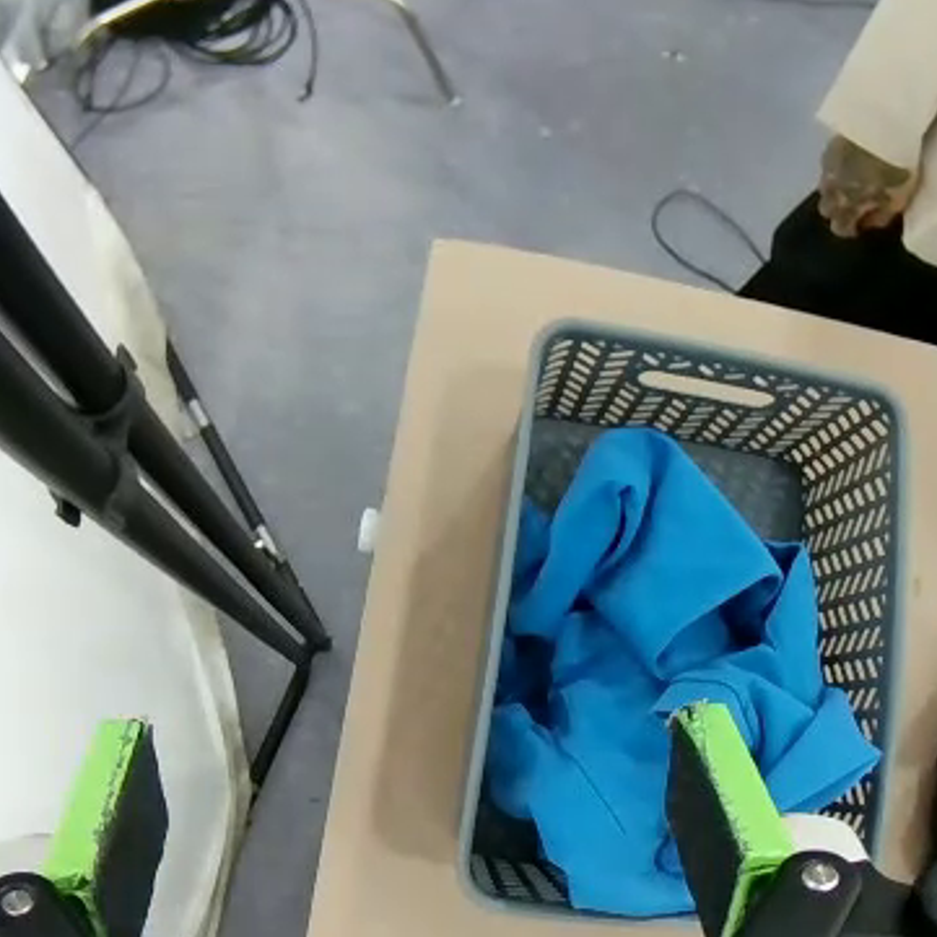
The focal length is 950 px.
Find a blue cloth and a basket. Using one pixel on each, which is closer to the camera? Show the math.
Blue cloth: at (652, 606), depth ≈ 45.9 cm
Basket: at (800, 445), depth ≈ 58.7 cm
Depths: 45.9 < 58.7
Closer to the camera: blue cloth
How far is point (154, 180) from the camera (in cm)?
158.2
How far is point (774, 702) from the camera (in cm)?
40.9
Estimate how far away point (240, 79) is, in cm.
165.3
